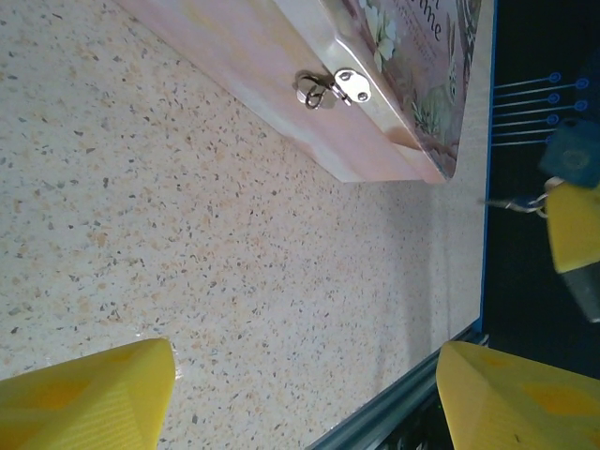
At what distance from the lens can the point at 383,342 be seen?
0.36 metres

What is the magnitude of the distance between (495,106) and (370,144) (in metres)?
0.61

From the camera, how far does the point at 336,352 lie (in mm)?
299

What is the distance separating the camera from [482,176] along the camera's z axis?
62.6cm

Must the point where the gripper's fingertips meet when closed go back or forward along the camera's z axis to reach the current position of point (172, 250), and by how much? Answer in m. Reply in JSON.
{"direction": "forward", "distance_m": 0.088}

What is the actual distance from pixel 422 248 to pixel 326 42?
1.102 ft

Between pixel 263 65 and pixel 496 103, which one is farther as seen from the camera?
pixel 496 103

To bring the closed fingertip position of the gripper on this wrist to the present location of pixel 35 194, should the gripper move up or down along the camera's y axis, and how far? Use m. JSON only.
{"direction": "up", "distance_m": 0.046}

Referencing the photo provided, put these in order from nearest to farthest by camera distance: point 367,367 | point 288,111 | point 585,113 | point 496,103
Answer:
1. point 288,111
2. point 367,367
3. point 585,113
4. point 496,103

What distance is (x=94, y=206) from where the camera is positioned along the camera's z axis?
0.500ft

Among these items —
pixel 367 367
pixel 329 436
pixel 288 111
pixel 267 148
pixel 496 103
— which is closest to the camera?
pixel 288 111

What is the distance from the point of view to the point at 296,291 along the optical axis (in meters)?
0.26

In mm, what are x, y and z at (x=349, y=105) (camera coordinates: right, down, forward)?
(23, -56, 172)

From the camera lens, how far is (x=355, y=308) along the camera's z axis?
32.0 cm

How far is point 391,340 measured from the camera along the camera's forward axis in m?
0.38

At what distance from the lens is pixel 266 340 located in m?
0.24

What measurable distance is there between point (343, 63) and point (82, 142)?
0.367 ft

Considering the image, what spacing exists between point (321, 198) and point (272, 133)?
0.07 m

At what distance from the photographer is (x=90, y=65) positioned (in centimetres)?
14.9

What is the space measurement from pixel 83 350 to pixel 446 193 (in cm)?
45.2

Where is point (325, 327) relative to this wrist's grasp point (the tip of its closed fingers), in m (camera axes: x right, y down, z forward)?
(0.019, 0.046, 0.193)

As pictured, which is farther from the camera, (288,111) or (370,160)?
(370,160)

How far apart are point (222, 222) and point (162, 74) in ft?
0.26

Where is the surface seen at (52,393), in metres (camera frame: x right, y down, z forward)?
(-0.048, 0.033, 0.070)

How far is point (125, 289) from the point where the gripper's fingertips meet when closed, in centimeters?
10.7

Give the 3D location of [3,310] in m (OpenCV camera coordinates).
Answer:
(-0.107, 0.031, 0.130)

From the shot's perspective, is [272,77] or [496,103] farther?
[496,103]
